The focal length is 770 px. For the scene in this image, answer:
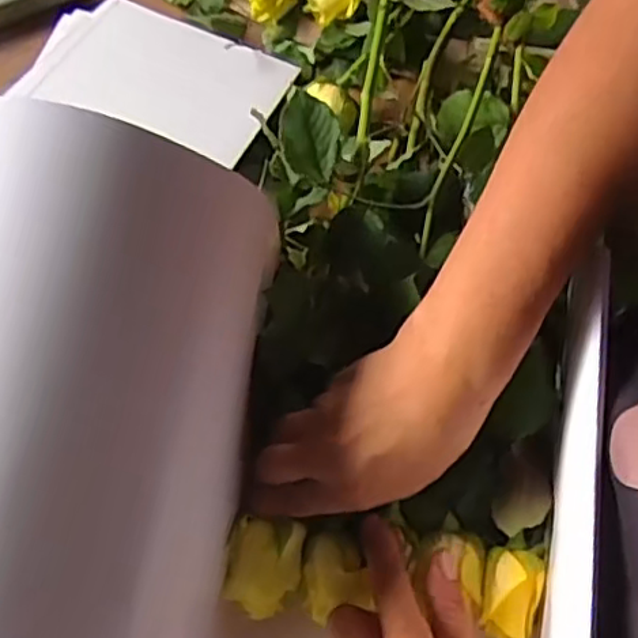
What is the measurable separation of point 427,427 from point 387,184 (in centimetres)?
17.7

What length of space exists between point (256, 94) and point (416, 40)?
128mm

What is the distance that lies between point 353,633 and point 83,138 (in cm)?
24.2

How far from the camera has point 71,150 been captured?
329 mm

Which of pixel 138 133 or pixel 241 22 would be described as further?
pixel 241 22

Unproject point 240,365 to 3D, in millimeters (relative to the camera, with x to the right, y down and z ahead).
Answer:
(-37, 22, 367)

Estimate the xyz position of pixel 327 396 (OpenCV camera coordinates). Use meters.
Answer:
(0.004, 0.037, 0.362)

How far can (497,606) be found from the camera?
0.353 metres

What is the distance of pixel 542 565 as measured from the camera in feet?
1.182

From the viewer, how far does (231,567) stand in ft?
1.223

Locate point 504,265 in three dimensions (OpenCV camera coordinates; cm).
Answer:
(7.7, -2.2, 31.3)

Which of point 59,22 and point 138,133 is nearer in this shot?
point 138,133

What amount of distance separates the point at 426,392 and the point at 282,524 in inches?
4.15

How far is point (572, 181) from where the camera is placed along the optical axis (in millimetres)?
304

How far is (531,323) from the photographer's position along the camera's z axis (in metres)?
0.316

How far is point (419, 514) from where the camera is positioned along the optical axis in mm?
386

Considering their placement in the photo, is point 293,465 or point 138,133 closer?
point 138,133

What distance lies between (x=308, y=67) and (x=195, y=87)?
0.087 meters

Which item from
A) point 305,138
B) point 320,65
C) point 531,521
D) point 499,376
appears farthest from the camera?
point 320,65

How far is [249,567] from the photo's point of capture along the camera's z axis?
0.366 metres

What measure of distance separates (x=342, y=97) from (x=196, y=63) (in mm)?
119

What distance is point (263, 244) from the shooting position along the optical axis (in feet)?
1.158

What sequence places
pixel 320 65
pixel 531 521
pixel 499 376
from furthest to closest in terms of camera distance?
pixel 320 65 → pixel 531 521 → pixel 499 376
